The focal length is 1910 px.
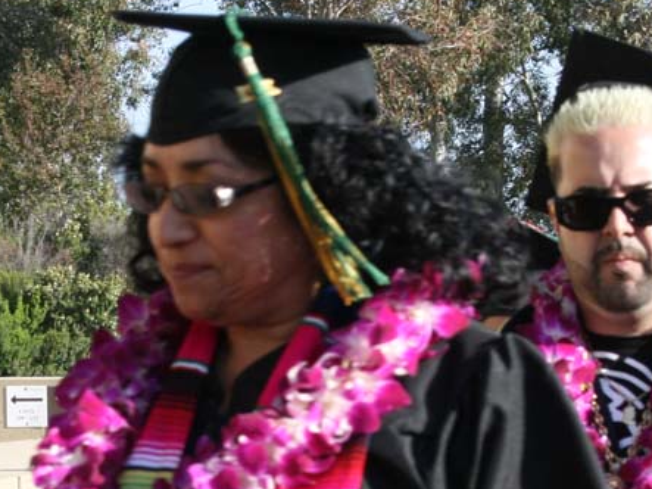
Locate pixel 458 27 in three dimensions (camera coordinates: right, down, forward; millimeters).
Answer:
(2021, -3329, 29739)

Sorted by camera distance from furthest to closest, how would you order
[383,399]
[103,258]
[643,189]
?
1. [103,258]
2. [643,189]
3. [383,399]

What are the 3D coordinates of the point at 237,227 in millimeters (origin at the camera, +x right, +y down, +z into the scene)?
(-101, -19, 2183)

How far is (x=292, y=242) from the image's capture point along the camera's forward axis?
222 cm

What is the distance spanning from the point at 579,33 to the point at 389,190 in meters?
1.25

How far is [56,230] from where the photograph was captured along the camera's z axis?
34127 mm

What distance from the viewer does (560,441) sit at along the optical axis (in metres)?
2.05

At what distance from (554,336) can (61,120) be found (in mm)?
27693

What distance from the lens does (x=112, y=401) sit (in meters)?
2.33

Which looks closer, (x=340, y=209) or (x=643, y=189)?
(x=340, y=209)

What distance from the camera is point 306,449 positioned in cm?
205

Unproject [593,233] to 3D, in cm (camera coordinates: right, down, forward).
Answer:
(42, -2, 305)

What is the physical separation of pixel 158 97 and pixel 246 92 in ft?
0.46

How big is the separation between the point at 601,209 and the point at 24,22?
27.4 meters

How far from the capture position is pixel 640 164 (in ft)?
10.1

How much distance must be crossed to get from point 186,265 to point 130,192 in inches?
8.6

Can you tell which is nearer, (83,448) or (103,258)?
(83,448)

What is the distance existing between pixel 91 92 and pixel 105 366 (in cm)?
2848

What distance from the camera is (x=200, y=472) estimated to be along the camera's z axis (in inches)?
82.6

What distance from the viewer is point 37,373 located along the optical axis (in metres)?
22.7

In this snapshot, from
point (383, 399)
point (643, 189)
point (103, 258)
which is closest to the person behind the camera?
point (383, 399)

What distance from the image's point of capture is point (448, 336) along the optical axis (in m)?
2.13

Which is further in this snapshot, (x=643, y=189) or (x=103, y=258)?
(x=103, y=258)
